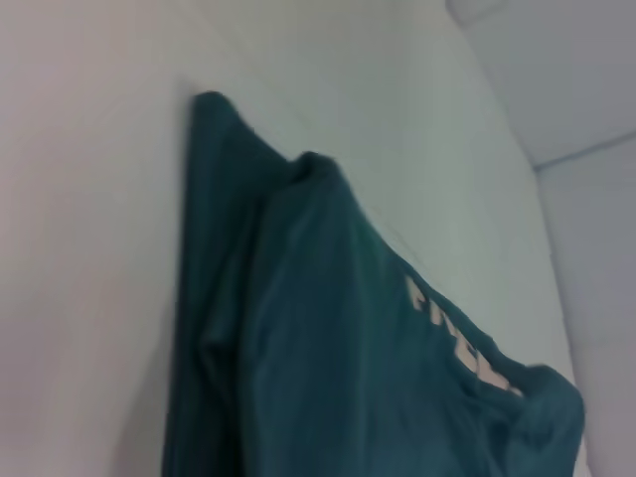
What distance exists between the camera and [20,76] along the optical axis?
0.224 m

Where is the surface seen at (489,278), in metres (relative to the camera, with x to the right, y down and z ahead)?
(0.206, 0.042, 0.702)

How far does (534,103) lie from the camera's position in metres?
1.106

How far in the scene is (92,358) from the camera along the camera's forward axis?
0.696ft

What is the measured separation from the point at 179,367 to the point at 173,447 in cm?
3.1

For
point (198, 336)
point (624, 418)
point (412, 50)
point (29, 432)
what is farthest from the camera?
point (624, 418)

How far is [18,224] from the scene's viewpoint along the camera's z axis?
0.669ft

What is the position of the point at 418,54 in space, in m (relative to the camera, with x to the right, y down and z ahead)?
(0.129, -0.226, 0.731)

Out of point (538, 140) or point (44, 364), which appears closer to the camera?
point (44, 364)

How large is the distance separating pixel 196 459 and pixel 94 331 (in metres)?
0.063

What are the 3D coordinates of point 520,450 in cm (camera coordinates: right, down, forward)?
(17.0, 17.0, 49.9)

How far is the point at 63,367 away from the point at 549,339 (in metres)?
0.814

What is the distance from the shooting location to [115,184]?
247mm

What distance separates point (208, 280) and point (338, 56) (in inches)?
11.83

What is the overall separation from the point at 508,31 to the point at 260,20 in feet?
2.354

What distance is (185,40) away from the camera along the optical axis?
32.1cm

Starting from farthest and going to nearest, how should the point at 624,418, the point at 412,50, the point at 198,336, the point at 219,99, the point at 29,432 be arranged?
1. the point at 624,418
2. the point at 412,50
3. the point at 219,99
4. the point at 198,336
5. the point at 29,432

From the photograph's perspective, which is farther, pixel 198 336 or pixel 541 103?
pixel 541 103

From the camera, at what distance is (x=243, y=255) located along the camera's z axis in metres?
0.283

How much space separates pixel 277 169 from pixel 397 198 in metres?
0.199

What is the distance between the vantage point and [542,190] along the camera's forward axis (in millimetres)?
1199

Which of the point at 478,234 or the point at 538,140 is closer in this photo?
the point at 478,234

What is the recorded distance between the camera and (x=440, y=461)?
0.406 metres
